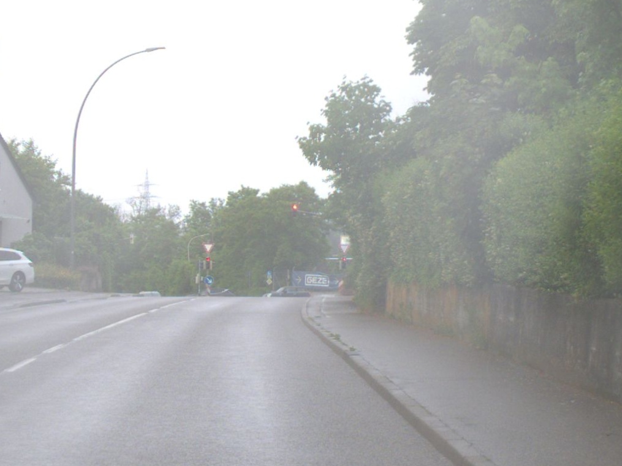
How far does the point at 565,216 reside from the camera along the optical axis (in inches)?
807

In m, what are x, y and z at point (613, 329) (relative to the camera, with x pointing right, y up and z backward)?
(2.71, -0.86, -18.96)

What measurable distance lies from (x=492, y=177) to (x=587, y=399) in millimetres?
8316

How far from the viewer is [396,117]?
4646cm

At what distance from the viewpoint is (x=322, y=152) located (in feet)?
148

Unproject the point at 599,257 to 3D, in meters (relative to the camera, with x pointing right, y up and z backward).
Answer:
(2.60, -0.22, -19.07)

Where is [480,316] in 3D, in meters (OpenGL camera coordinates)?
(2.38, -1.17, -29.54)

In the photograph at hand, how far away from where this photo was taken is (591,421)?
52.1ft

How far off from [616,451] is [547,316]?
9.29 meters

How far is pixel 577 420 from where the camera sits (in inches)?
636

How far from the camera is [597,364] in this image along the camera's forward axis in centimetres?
1972

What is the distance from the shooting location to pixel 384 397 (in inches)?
787

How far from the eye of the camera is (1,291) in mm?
63107

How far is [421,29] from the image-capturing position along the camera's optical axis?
4377 centimetres
